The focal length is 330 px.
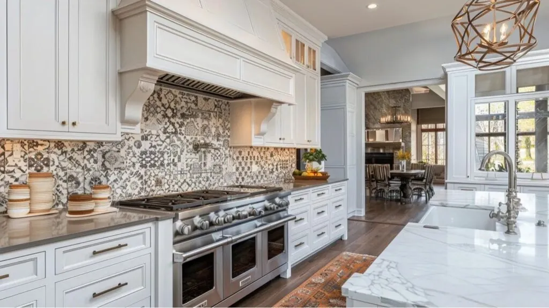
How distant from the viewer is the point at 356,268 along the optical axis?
3.51m

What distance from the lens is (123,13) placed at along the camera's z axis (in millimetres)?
2098

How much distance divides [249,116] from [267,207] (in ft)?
3.38

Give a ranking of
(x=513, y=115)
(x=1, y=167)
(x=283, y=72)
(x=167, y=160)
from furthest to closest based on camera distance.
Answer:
(x=513, y=115) → (x=283, y=72) → (x=167, y=160) → (x=1, y=167)

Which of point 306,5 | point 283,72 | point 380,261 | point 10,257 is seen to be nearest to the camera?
point 380,261

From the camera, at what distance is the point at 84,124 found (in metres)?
1.96

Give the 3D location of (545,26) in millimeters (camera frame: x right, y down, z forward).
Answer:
(3946, -1862, 4863)

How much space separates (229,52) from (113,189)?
1343mm

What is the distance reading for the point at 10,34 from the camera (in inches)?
65.4

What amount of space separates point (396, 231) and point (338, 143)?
6.30 ft

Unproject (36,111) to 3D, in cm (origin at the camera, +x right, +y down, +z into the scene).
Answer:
(-125, -22, 176)

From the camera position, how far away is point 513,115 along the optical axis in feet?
16.1

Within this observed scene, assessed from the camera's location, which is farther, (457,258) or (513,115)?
(513,115)

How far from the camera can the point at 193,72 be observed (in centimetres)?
233

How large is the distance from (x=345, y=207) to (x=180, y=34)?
333 cm

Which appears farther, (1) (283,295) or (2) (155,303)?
(1) (283,295)

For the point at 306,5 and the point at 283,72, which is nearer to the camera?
the point at 283,72

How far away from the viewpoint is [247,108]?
344 cm

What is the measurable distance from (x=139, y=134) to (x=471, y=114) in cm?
489

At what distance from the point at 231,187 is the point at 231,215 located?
95cm

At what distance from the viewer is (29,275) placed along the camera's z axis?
1.40m

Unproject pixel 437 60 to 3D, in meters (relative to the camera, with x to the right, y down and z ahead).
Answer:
(2.78, -1.59, 5.70)

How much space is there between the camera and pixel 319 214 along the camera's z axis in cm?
396
